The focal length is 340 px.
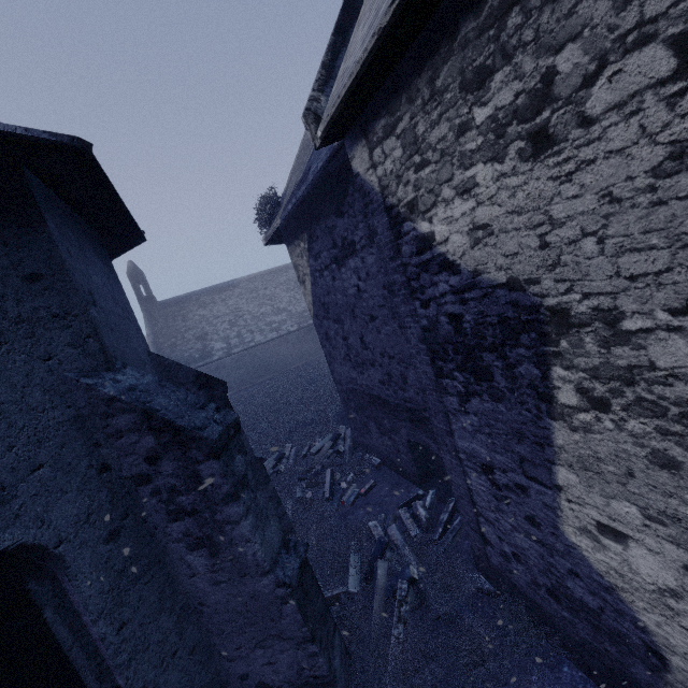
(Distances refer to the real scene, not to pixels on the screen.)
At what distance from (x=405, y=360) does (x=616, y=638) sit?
14.2 ft

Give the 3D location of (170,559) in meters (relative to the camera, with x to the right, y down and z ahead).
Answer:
(-1.93, 2.40, 3.83)

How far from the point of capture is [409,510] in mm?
7664

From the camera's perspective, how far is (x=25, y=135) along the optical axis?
9.72 feet

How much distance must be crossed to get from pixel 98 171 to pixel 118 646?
4.92 meters

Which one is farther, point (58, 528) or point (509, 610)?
point (509, 610)

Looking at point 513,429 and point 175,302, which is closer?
point 513,429

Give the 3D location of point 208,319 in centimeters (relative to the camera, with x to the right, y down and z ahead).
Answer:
(-1192, -212, 3016)

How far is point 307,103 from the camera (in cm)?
413

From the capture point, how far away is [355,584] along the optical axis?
5.69m

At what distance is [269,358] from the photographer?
1145 inches

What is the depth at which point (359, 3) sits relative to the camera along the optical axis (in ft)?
14.1

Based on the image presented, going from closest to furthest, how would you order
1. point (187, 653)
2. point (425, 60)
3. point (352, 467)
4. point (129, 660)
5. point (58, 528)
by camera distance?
point (425, 60)
point (58, 528)
point (129, 660)
point (187, 653)
point (352, 467)

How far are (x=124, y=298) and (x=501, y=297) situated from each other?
19.9ft

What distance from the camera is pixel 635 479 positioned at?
2.61 meters

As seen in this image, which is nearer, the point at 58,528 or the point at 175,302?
the point at 58,528

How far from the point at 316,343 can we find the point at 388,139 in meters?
27.2

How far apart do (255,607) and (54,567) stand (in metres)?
2.06

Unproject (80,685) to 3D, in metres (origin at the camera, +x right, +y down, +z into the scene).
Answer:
(-2.39, 3.09, 3.12)

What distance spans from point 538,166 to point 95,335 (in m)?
4.41

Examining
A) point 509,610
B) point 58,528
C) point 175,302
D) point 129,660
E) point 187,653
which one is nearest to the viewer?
point 58,528

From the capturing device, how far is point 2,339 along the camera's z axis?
3.08 meters

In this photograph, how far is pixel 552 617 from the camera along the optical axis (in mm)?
4180
